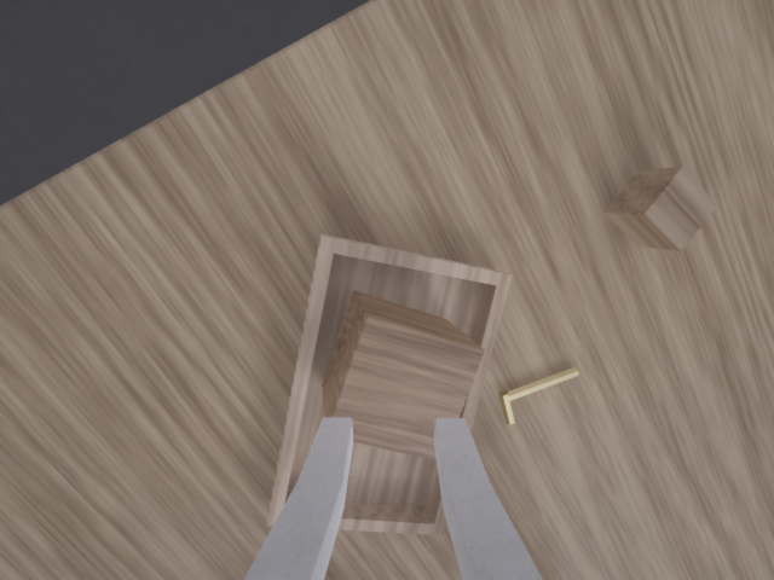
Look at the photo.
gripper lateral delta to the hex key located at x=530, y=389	Right: 7.5 cm.
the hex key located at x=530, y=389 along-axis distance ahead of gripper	9.0 cm.
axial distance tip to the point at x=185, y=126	8.0 cm.
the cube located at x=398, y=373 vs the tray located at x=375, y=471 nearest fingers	The cube.
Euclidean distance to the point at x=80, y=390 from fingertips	15.5 cm.
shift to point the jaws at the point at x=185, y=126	Left: 9.0 cm, then up: 9.3 cm.
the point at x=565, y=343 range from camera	23.0 cm.
